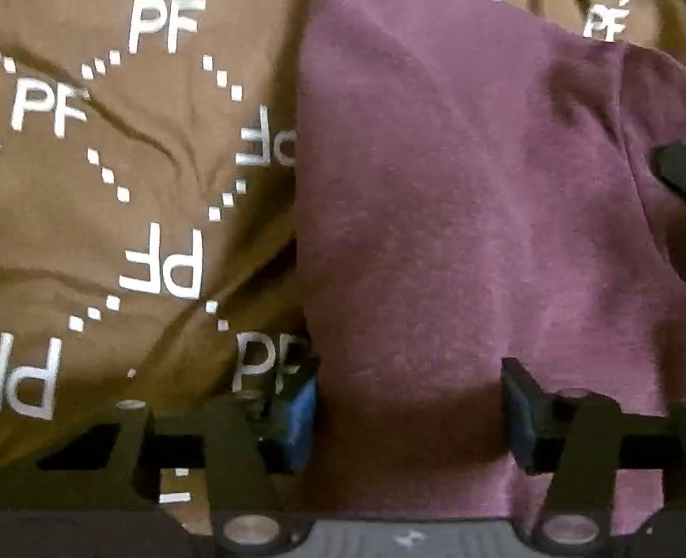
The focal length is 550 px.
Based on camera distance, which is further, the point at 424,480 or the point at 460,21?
the point at 460,21

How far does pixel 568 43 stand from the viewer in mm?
221

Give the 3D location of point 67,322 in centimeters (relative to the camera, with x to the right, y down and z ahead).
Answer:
(-9.3, 1.6, 16.5)

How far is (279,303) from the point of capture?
210mm

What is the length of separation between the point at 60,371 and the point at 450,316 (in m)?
0.123

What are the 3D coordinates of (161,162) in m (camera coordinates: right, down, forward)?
(-0.073, -0.045, 0.204)

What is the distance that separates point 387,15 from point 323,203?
104mm

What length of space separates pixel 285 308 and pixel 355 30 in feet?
0.381

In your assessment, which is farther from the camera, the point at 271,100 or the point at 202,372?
the point at 271,100

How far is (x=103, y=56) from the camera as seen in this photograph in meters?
0.195

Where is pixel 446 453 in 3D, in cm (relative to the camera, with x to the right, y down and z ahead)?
(2.6, 4.5, 13.3)

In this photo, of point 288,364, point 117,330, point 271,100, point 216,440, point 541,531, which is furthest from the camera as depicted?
point 271,100

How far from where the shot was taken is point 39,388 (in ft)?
0.498

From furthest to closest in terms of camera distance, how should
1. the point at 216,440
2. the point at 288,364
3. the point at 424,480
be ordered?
1. the point at 288,364
2. the point at 424,480
3. the point at 216,440

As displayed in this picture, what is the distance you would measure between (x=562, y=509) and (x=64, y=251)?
17.0 cm

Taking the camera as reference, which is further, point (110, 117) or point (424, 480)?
point (110, 117)

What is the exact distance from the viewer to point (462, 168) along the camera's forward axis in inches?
6.53

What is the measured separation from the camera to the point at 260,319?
20.4 cm

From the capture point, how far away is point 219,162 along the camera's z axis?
0.218 metres

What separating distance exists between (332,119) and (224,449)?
0.424ft

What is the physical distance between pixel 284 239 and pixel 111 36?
0.115 metres

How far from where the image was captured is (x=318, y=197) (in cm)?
17.4

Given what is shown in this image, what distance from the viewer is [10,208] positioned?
0.161 meters
